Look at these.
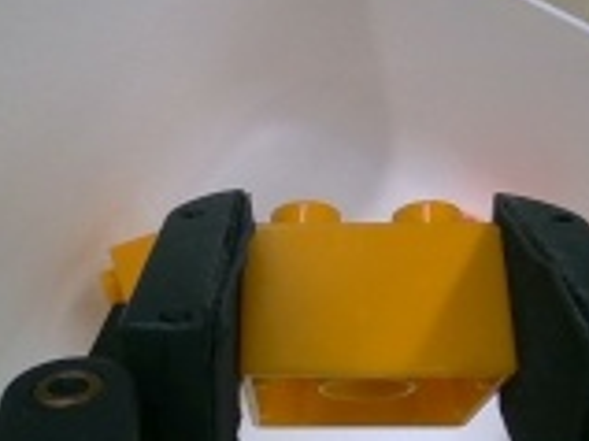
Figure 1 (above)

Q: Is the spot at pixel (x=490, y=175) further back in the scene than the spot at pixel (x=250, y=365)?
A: Yes.
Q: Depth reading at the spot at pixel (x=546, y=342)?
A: 85 mm.
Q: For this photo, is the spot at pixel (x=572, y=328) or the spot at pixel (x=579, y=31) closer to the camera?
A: The spot at pixel (x=572, y=328).
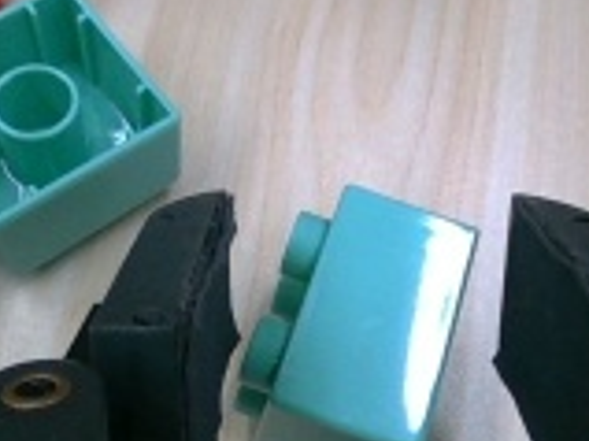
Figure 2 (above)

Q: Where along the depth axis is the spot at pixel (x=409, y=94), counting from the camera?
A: 155 mm.
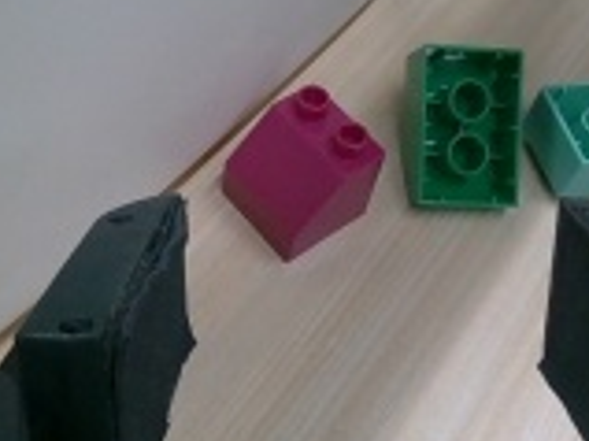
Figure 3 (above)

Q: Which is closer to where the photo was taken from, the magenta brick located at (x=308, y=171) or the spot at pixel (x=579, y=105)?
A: The magenta brick located at (x=308, y=171).
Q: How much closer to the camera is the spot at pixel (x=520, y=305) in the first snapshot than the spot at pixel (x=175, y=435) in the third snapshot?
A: 105 mm.
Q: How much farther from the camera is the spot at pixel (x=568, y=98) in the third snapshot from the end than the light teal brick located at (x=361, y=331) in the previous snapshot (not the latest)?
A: 109 mm.
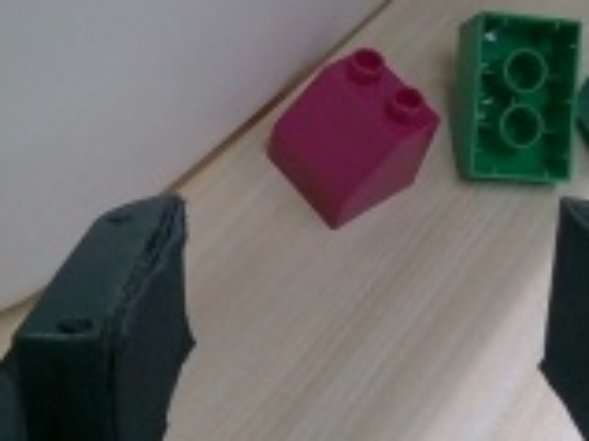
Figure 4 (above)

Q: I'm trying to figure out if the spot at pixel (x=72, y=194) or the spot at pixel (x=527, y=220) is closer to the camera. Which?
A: The spot at pixel (x=72, y=194).
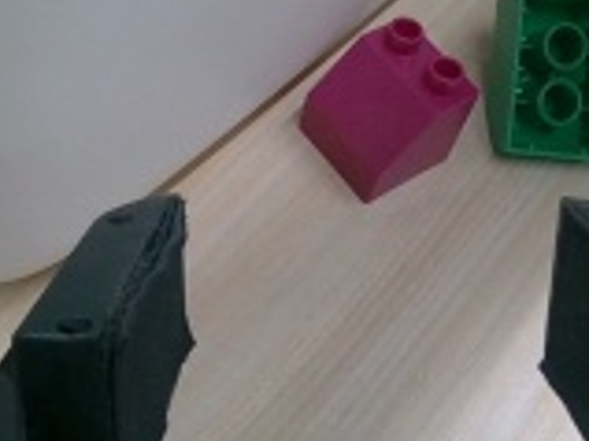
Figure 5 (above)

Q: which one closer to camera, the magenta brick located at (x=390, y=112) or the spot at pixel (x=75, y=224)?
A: The spot at pixel (x=75, y=224).
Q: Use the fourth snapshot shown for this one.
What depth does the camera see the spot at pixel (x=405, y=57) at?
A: 268 mm.
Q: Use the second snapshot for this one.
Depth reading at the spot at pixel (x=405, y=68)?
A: 158 mm.
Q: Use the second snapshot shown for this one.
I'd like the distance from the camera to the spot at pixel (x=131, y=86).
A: 125 mm.
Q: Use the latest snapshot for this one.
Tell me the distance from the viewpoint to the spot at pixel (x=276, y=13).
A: 194 mm.
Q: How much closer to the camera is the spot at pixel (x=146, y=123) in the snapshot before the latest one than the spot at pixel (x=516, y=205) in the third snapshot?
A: 59 mm.
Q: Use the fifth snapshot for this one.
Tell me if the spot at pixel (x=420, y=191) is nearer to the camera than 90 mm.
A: No.
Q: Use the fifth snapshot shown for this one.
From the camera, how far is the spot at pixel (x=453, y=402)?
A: 192 mm.
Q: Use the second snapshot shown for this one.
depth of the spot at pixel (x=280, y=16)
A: 160 mm.
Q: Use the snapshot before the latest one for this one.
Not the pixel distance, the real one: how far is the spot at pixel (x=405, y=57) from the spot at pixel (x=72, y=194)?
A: 135 mm.
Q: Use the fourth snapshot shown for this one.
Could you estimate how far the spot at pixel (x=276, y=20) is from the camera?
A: 208 mm.
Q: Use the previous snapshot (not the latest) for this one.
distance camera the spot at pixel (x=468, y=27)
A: 242 mm.
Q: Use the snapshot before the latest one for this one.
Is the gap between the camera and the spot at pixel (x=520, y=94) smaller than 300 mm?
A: Yes.
